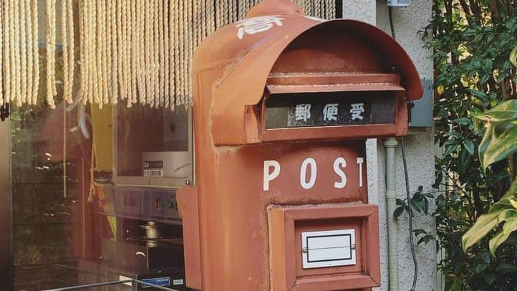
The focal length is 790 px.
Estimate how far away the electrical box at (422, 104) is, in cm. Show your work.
Endpoints: (423, 79), (421, 130)
True size ≈ 33.6 cm
Size in pixels = √((423 - 421)² + (130 - 79)²) = 51 px
Depth = focal length × true size / size in pixels = 790 × 33.6 / 51 = 520.5 cm
